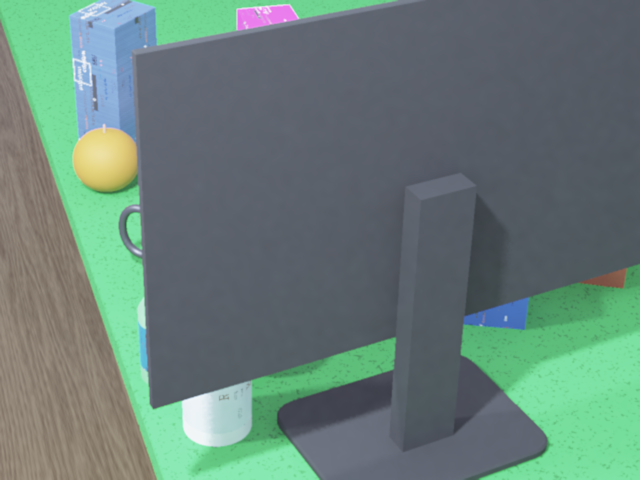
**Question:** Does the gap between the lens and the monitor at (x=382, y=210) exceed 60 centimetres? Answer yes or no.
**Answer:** Yes

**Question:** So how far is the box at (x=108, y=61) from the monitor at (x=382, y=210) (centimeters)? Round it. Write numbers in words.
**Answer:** Sixty-two centimetres

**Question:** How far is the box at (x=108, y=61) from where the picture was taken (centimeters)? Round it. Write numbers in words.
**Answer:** One hundred seventy centimetres

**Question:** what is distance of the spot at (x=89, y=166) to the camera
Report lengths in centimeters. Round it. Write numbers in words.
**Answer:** One hundred sixty-eight centimetres

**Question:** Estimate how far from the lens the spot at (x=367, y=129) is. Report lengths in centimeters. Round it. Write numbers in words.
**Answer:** One hundred fourteen centimetres

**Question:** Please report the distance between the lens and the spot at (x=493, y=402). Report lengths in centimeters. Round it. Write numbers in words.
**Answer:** One hundred thirty-eight centimetres

